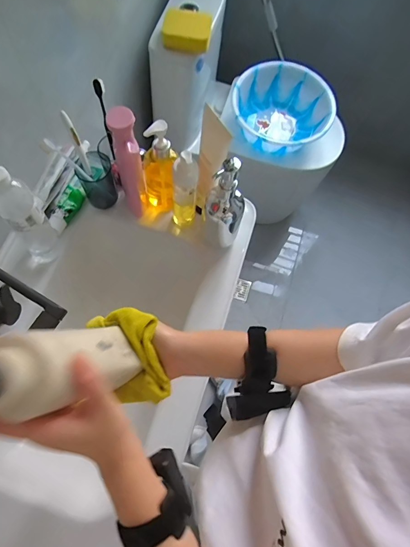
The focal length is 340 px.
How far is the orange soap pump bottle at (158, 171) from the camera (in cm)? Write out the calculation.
Edges: (160, 119), (158, 212)
Real size: about 17.8 cm
Size in the image = sqrt((160 - 158)^2 + (212 - 119)^2) = 93 px
Depth = focal length * real size / size in the image = 340 * 17.8 / 93 = 65.1 cm
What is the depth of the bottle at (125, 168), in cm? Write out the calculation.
Edges: (117, 106), (141, 217)
Real size: about 21.0 cm
Size in the image = sqrt((141 - 117)^2 + (217 - 106)^2) = 114 px
Depth = focal length * real size / size in the image = 340 * 21.0 / 114 = 62.6 cm
